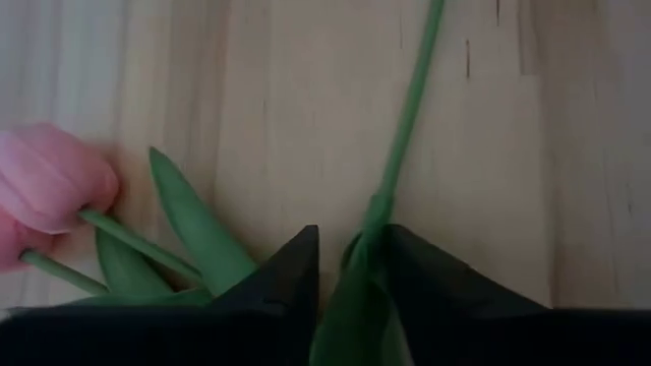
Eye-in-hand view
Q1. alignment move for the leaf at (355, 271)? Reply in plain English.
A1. The offset is 0.1 in left and 0.2 in down.

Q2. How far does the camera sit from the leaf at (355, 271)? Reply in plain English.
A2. Around 4.1 in.

